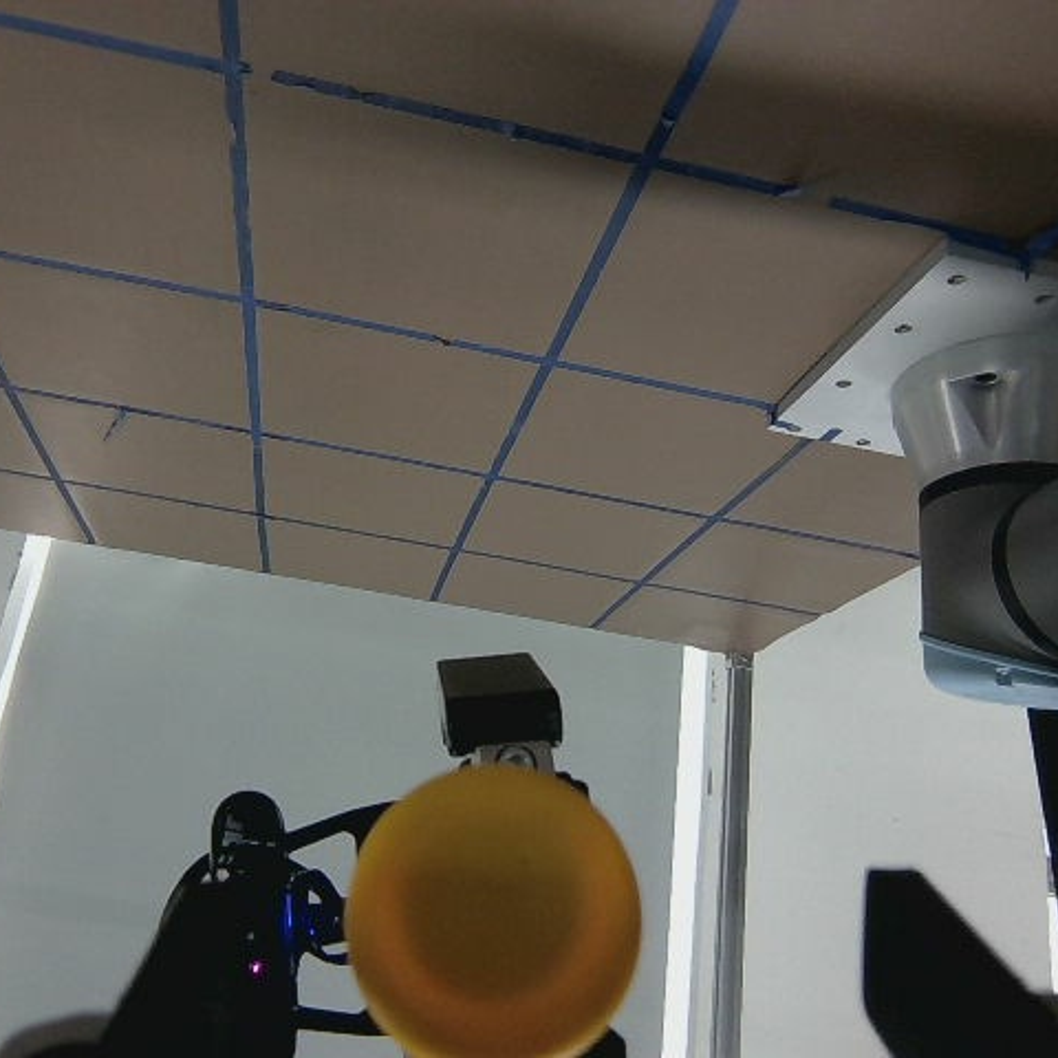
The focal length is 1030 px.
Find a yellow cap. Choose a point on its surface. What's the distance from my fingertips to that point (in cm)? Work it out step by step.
Where the fingertips would meet: pixel (545, 898), depth ≈ 16.0 cm
Yellow cap: pixel (492, 902), depth ≈ 16.1 cm
Ahead = object depth - fingertip depth = 16.1 - 16.0 = 0.1 cm
Right of the fingertips ≈ -0.8 cm
Down from the fingertips ≈ 0.1 cm
Total distance = √(ahead² + right² + down²) = √(0.1² + (-0.8)² + 0.1²) = 0.8 cm
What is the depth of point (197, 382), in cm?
92.3
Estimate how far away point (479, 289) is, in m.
0.73
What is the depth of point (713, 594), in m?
1.29
